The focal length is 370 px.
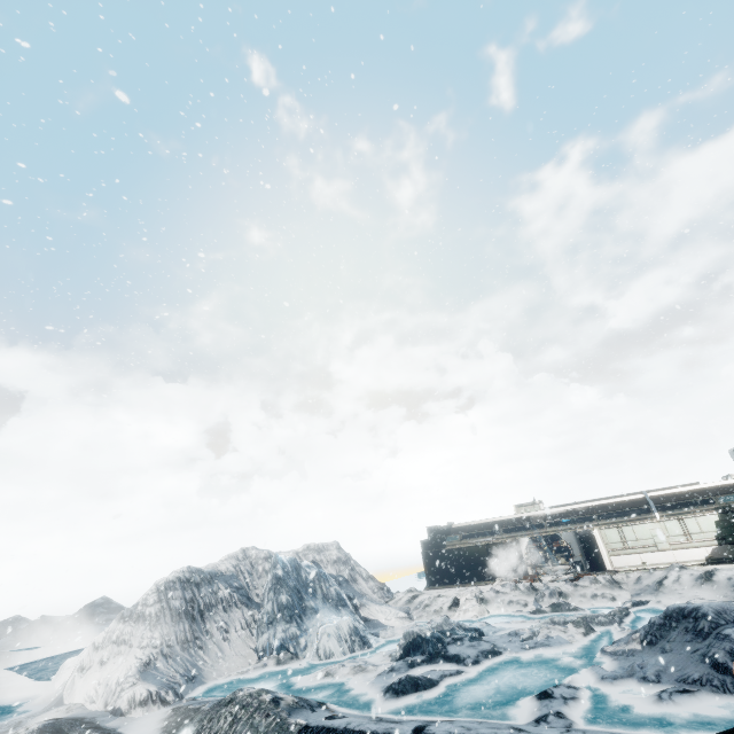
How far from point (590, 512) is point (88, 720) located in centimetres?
3193

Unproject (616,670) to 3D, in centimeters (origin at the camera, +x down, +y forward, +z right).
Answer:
(995, 1204, 818)

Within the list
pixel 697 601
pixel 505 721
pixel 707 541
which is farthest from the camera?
pixel 707 541

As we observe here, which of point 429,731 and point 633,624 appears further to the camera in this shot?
point 633,624

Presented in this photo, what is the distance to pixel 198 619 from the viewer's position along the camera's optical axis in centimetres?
2097

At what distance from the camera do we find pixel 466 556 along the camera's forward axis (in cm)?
3077

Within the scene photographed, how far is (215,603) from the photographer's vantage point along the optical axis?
882 inches

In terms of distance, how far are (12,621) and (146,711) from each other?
64.8m

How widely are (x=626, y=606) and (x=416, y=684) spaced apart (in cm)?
1411

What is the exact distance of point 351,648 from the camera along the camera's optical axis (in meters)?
19.0

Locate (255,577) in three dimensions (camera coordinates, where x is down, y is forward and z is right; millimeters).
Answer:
(15366, 26797, -8165)

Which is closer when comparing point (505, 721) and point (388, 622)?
point (505, 721)

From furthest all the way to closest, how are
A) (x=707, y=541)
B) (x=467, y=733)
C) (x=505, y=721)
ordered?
(x=707, y=541) > (x=505, y=721) > (x=467, y=733)

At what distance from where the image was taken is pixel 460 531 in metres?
33.8

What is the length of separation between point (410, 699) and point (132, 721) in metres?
10.6

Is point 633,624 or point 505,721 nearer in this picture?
point 505,721

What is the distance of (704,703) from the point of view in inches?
378

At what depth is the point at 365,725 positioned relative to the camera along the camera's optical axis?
10453 mm

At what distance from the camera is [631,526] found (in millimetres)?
25562

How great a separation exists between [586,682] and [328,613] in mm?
15642

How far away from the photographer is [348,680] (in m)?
15.2

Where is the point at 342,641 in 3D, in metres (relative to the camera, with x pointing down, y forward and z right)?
(14.40, 19.23, -1.29)

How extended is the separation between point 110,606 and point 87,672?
111ft
